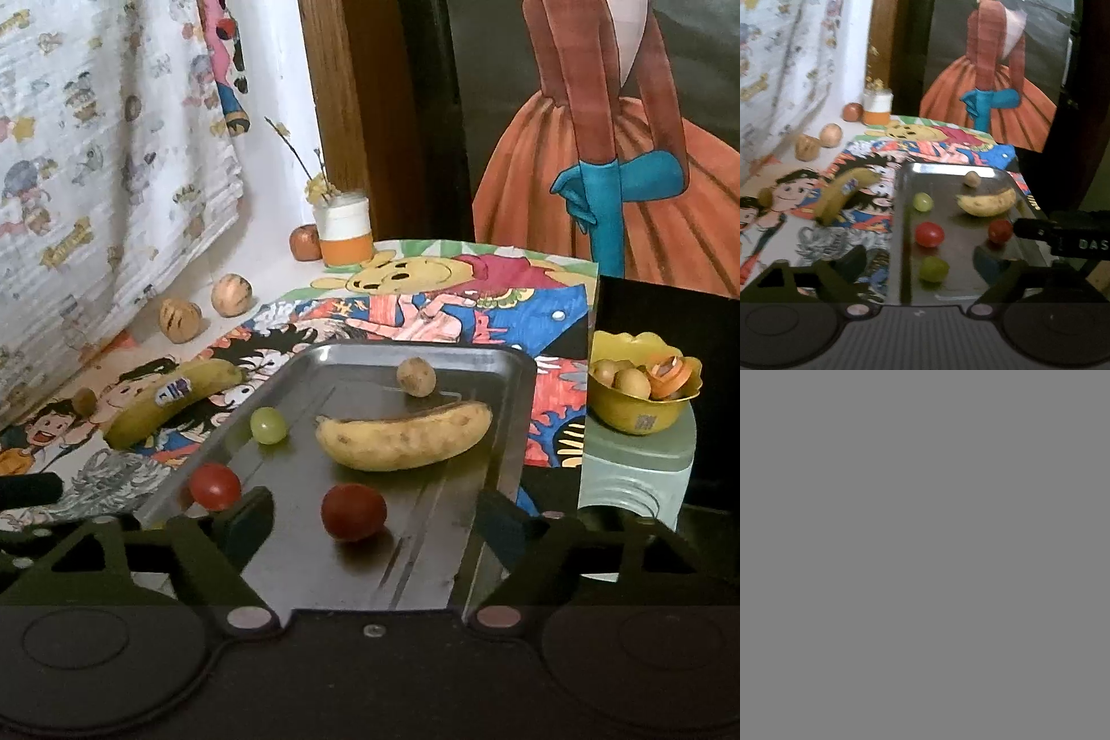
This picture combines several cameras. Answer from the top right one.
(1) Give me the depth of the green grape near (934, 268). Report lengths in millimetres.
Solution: 181 mm
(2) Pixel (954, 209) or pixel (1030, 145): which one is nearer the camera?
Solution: Pixel (954, 209)
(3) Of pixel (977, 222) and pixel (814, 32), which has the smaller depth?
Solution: Pixel (977, 222)
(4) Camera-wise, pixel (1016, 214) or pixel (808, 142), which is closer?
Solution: Pixel (1016, 214)
